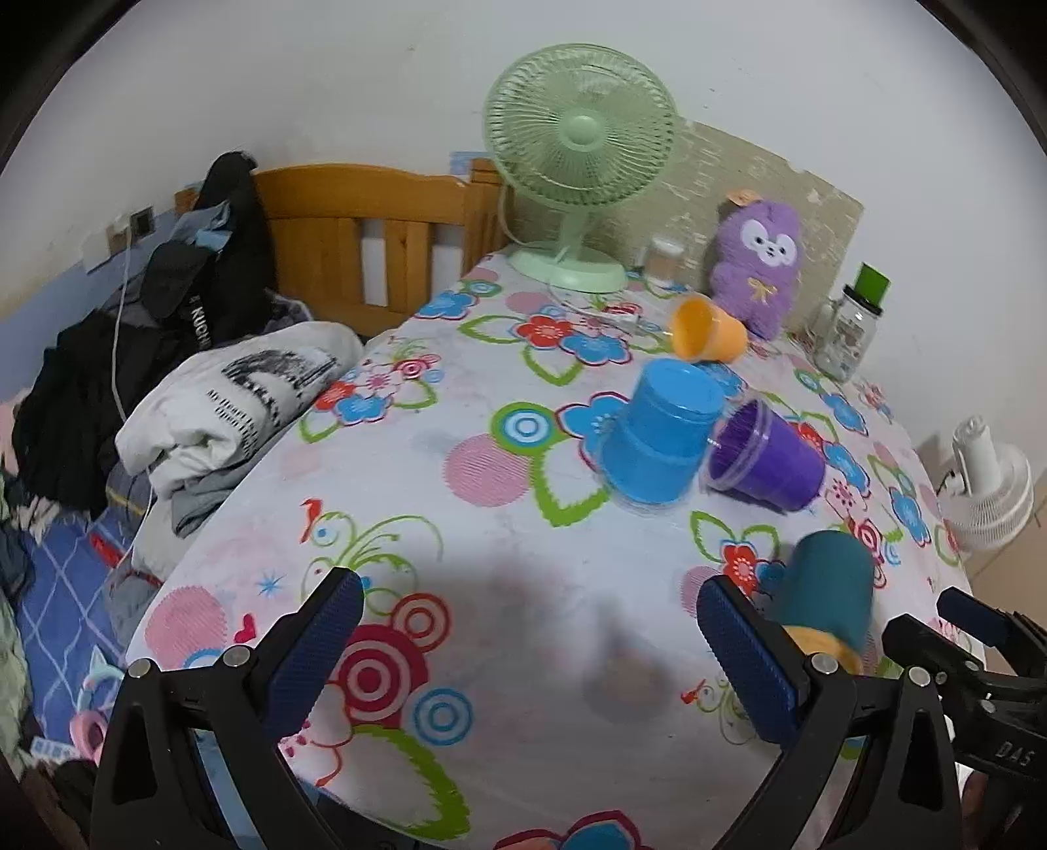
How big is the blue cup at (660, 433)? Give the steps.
Physical size ≈ 9.2 cm
Edge pixels: (628, 498), (694, 367)
Size in pixels = √((694 − 628)² + (498 − 367)²) = 147 px
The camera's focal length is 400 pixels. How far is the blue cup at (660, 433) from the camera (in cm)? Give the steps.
Depth = focal length × physical size / size in pixels = 400 × 9.2 / 147 = 25.0 cm
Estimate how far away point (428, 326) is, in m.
0.381
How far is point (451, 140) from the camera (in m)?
0.518
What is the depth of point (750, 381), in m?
0.407
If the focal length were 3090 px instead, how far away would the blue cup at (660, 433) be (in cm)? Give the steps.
Depth = focal length × physical size / size in pixels = 3090 × 9.2 / 147 = 193.4 cm
